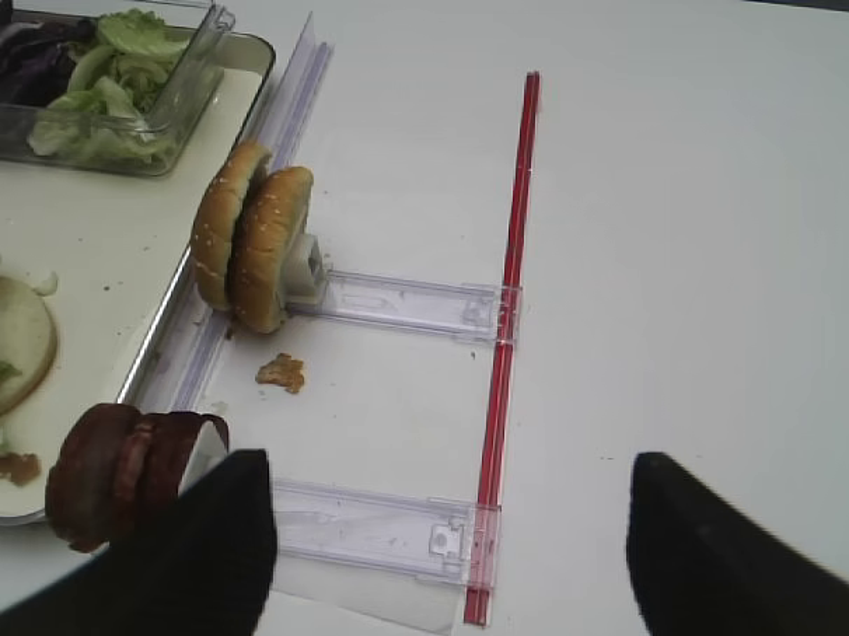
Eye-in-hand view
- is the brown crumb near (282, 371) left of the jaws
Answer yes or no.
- yes
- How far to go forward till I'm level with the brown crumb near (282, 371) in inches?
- around 9.4 inches
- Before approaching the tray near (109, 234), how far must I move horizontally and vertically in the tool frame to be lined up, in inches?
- left 8.1 inches; down 1.4 inches
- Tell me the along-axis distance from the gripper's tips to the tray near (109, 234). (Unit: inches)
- around 12.3 inches
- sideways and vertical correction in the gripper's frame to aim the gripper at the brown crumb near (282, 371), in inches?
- left 3.6 inches; down 3.6 inches
